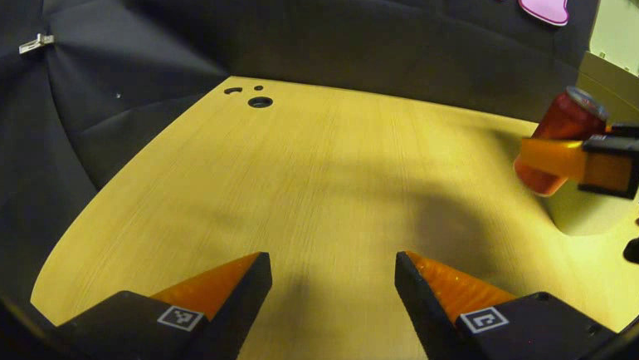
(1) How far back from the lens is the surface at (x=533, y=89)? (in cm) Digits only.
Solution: 45.9
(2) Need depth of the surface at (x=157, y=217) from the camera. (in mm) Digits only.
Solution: 303
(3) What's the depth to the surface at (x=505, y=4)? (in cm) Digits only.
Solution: 31.2
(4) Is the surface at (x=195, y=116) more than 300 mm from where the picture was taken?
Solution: Yep
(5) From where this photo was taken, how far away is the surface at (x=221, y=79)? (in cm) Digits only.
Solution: 58.7
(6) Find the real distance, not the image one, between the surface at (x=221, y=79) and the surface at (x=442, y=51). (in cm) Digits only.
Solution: 52.5
